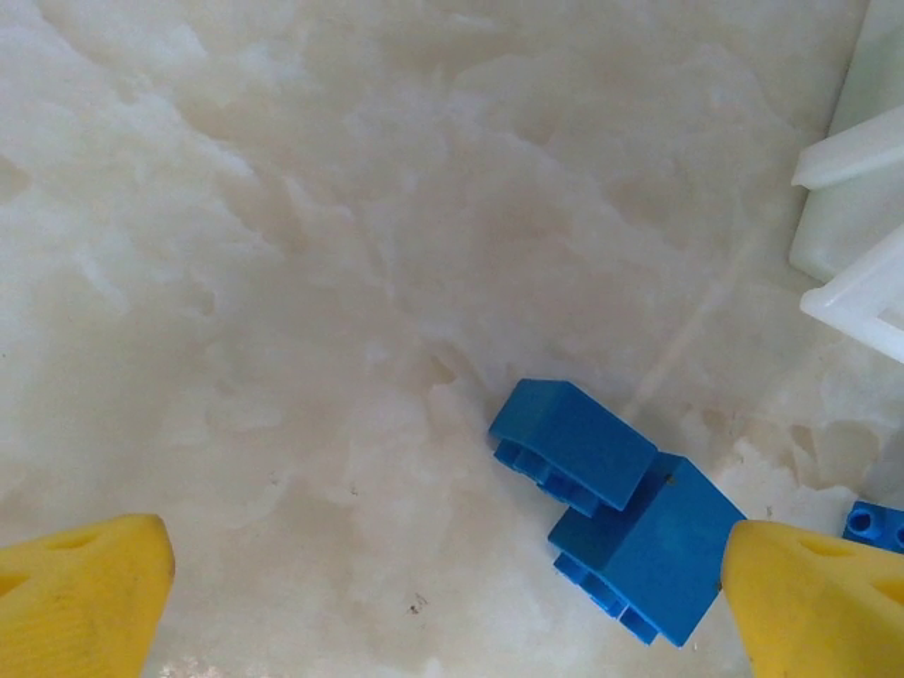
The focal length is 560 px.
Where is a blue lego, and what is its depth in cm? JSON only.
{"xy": [560, 438], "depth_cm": 13.7}
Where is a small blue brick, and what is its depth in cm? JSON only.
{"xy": [873, 526], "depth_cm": 18.2}
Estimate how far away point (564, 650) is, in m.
0.17
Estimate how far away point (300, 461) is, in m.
0.15
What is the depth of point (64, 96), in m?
0.14
